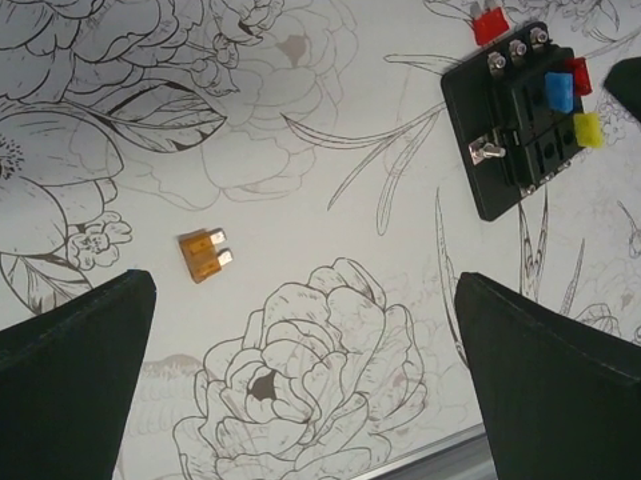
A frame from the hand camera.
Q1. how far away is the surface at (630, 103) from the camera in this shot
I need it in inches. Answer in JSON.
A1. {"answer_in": 7.6}

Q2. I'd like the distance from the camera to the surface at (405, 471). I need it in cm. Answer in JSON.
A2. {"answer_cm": 31.5}

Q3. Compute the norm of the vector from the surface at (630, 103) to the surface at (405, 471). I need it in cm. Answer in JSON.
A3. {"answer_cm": 23.4}

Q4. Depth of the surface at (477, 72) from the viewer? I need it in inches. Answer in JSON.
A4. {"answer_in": 10.0}

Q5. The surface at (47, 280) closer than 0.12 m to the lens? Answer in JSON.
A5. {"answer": false}

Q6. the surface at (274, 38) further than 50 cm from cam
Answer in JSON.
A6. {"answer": false}

